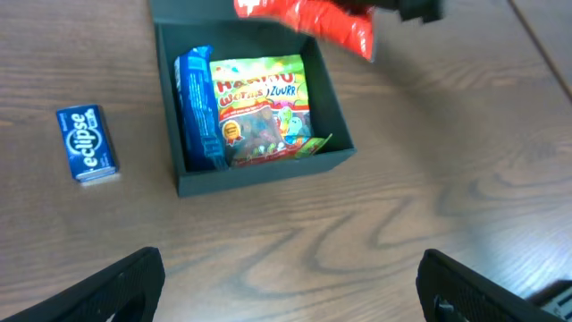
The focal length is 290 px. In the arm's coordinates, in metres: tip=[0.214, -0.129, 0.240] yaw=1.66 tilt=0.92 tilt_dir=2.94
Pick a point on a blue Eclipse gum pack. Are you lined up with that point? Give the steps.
Blue Eclipse gum pack: at (82, 126)
Going straight down, the gripper lands at: (205, 278)
Offset right in the picture ≈ -0.147 m
Offset up in the picture ≈ 0.146 m
Picture right, in the arm's axes = (cos(yaw), sin(yaw)) = (cos(1.66), sin(1.66)) = (-0.089, 0.996)
Picture up, in the arm's axes = (-sin(yaw), cos(yaw)) = (-0.996, -0.089)
Move = offset right × picture right + offset up × picture up = -0.147 × (-0.089, 0.996) + 0.146 × (-0.996, -0.089) = (-0.132, -0.159) m
Goal = tip + move = (0.214, -0.129) + (-0.132, -0.159) = (0.082, -0.288) m
Length of the move = √((-0.132)² + (-0.159)²) = 0.207 m
Lined up (within 0.02 m)? 0.207 ≥ 0.02, so no
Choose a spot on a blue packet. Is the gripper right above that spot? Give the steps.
Blue packet: at (199, 110)
Going straight down, the gripper lands at: (205, 278)
Offset right in the picture ≈ -0.032 m
Offset up in the picture ≈ 0.178 m
Picture right, in the arm's axes = (cos(yaw), sin(yaw)) = (cos(1.66), sin(1.66)) = (-0.089, 0.996)
Picture up, in the arm's axes = (-sin(yaw), cos(yaw)) = (-0.996, -0.089)
Move = offset right × picture right + offset up × picture up = -0.032 × (-0.089, 0.996) + 0.178 × (-0.996, -0.089) = (-0.174, -0.048) m
Goal = tip + move = (0.214, -0.129) + (-0.174, -0.048) = (0.040, -0.177) m
Length of the move = √((-0.174)² + (-0.048)²) = 0.180 m
Lined up (within 0.02 m)? 0.180 ≥ 0.02, so no
